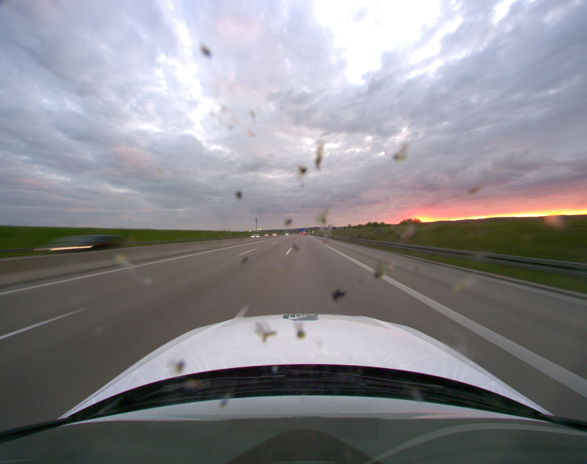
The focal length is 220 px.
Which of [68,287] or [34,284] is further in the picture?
[34,284]

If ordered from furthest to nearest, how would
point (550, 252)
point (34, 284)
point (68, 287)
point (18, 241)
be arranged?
point (18, 241) → point (550, 252) → point (34, 284) → point (68, 287)

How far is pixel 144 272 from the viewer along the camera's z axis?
354 inches

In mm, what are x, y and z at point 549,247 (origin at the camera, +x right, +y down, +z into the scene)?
(9271, 618, 8091)

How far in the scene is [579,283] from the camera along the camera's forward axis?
5.32 meters

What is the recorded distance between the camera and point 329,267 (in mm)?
9152

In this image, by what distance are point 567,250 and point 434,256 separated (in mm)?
4437

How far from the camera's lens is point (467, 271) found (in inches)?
306

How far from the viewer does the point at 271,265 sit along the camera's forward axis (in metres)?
10.1

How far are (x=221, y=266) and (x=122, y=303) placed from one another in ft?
17.3

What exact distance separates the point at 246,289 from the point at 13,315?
446 centimetres

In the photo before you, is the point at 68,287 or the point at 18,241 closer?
the point at 68,287

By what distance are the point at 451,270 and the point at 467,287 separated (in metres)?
2.64

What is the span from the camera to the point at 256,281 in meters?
6.75

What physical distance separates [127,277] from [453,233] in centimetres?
1724

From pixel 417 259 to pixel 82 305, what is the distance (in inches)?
492

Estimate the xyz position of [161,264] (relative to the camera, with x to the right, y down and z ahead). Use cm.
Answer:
(-685, 171, 1108)

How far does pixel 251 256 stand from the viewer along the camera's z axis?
14179 millimetres

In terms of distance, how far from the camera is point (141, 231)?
153ft

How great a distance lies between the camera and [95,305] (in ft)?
15.6

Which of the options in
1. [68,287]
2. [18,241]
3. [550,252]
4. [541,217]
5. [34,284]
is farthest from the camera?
[18,241]

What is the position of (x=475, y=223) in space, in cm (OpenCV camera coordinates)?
(1051, -45, 1300)

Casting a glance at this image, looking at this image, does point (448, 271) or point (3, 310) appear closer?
point (3, 310)
